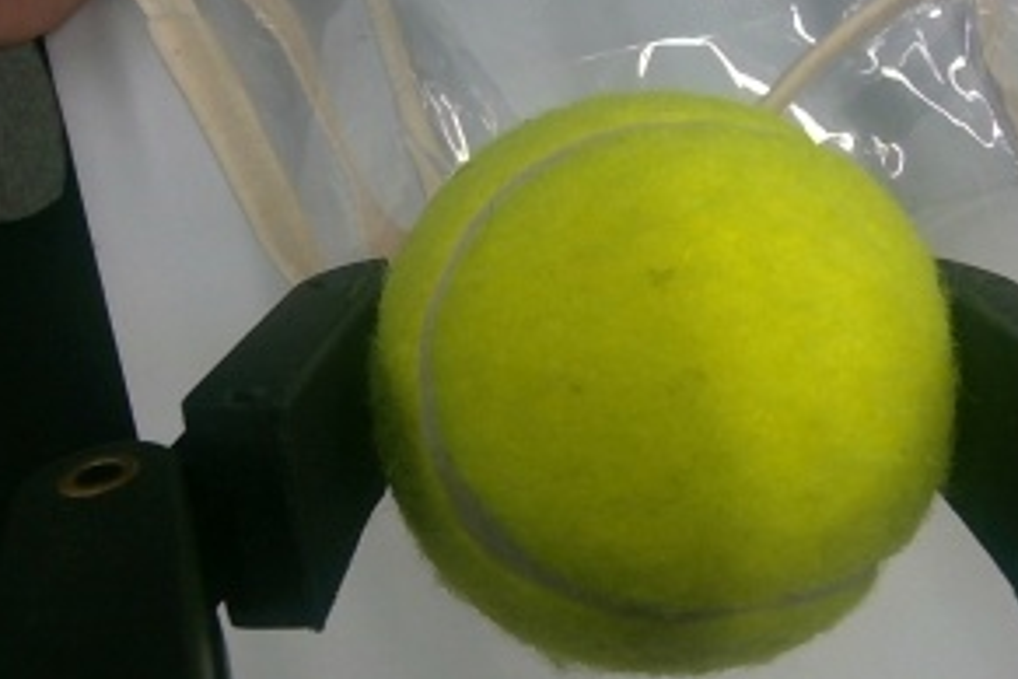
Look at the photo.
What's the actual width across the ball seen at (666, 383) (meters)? The ball seen at (666, 383) measures 0.066 m across.
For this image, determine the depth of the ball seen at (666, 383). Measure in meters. The depth of the ball seen at (666, 383) is 0.073 m.
